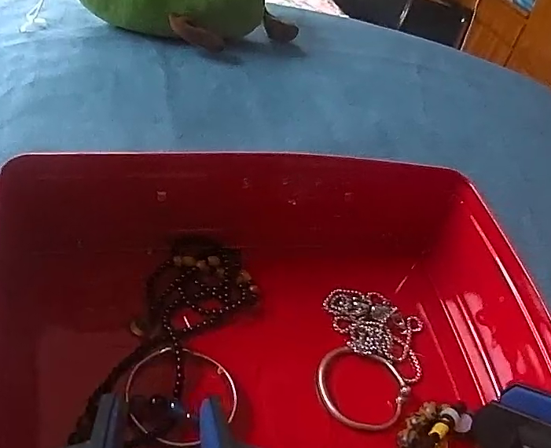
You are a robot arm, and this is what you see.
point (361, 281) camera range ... 11.1 in
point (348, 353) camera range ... 9.7 in
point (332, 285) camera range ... 10.8 in
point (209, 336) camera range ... 9.0 in
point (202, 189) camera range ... 9.1 in
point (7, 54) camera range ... 14.1 in
